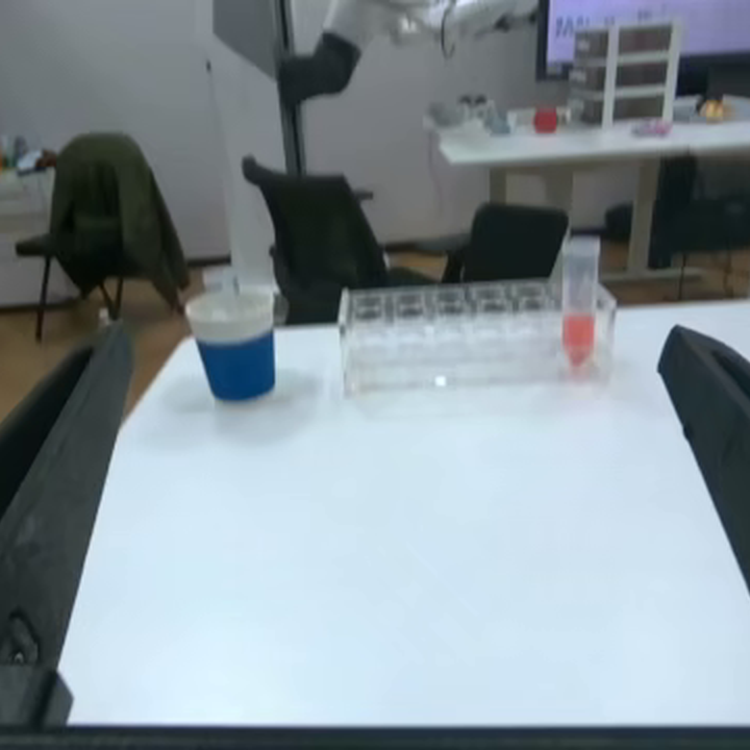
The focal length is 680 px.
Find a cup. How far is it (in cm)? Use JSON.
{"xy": [228, 315], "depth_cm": 60.8}
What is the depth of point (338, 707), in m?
0.324
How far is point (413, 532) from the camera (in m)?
0.434
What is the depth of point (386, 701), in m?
0.326
